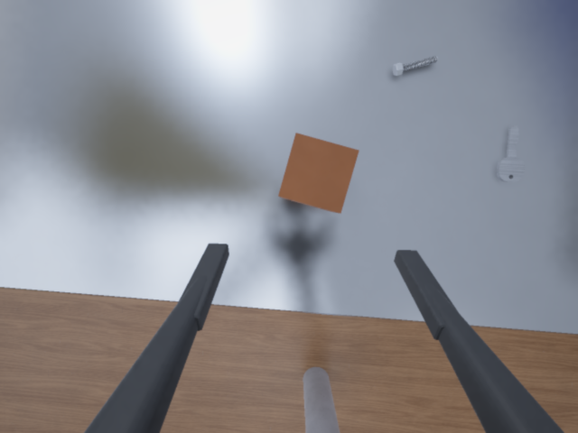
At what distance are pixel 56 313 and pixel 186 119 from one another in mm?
1071

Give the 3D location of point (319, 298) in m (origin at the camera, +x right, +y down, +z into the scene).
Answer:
(0.030, 0.081, 0.257)

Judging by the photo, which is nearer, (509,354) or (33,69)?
(33,69)

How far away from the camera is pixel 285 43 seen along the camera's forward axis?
0.810 ft

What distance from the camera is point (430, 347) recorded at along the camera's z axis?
89.6 cm

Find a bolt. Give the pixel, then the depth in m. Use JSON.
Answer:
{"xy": [413, 65], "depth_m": 0.239}

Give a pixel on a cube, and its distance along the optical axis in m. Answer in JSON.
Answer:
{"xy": [318, 173], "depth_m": 0.201}

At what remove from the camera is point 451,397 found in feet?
2.960

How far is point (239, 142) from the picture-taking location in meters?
0.252

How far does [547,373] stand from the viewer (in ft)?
2.927

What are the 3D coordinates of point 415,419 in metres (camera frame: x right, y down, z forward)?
(0.442, 0.709, 0.908)

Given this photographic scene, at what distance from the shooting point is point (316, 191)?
0.202 m

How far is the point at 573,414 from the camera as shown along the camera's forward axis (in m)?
0.897

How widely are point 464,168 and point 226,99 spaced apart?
0.237 meters

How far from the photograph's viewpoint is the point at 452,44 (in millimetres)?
244

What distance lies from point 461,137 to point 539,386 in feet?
3.795

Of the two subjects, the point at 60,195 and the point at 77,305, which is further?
the point at 77,305

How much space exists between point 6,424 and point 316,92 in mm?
1520
